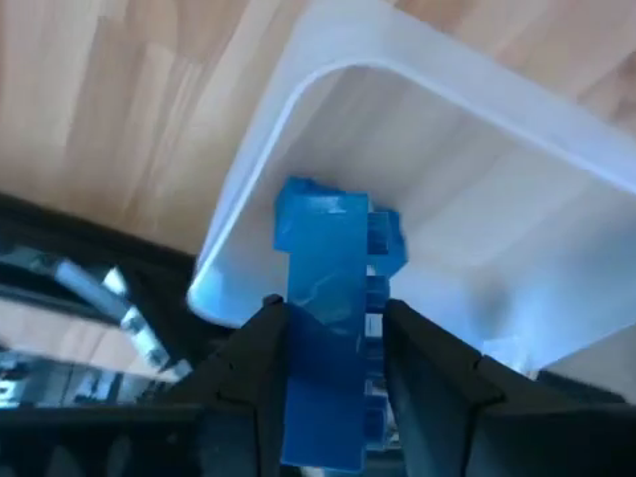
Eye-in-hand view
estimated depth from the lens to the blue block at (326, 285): 98 millimeters
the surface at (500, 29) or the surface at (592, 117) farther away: the surface at (592, 117)
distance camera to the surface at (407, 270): 246 millimeters
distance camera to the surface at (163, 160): 193 millimeters
